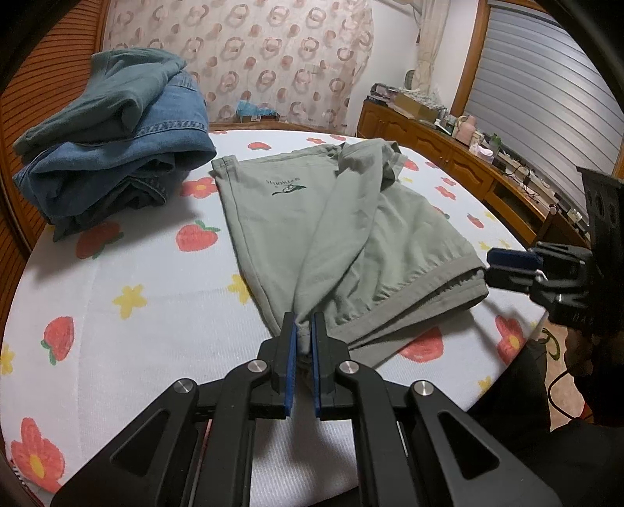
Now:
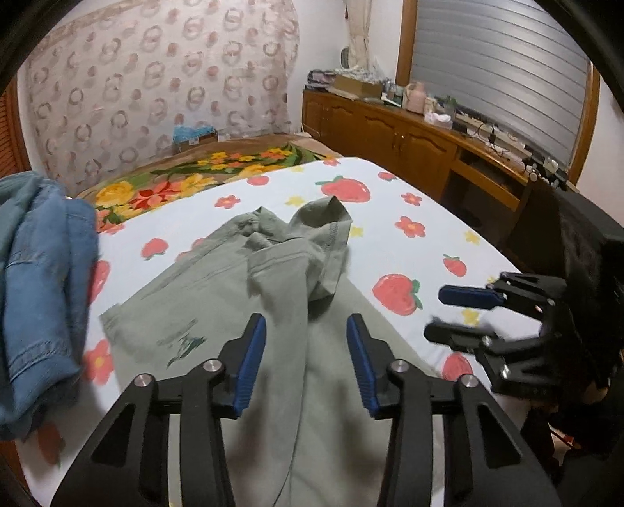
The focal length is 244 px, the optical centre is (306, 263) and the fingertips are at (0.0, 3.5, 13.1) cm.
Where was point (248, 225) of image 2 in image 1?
[333, 150]
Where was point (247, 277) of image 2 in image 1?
[334, 169]
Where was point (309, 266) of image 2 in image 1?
[384, 150]
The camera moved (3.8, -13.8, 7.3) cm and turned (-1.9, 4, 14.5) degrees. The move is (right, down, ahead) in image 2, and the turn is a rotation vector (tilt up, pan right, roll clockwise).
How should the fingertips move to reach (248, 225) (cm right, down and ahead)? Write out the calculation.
Match in image 1: (333, 150)
Lens distortion: too large to triangulate
Depth ≈ 24.9 cm
Right of the camera ≈ -6.2 cm
Down from the camera ≈ -4.0 cm
From the fingertips = (right, down, depth) − fingertips = (-6.2, -4.0, 24.9) − (0.0, 3.5, 13.1) = (-6.2, -7.5, 11.8) cm
Would the fingertips close on that exact spot? no
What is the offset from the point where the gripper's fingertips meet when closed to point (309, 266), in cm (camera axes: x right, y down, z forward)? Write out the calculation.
Match in image 1: (384, 150)
Lens distortion: too large to triangulate
Depth ≈ 17.2 cm
Right of the camera = (x − centre x) × depth / focal length = (309 − 306) × 17.2 / 244 = 0.2 cm
Down from the camera = (y − centre y) × depth / focal length = (266 − 263) × 17.2 / 244 = 0.2 cm
From the fingertips = (right, down, depth) − fingertips = (0.2, 0.2, 17.2) − (0.0, 3.5, 13.1) = (0.2, -3.3, 4.1) cm
Would the fingertips close on that exact spot? no
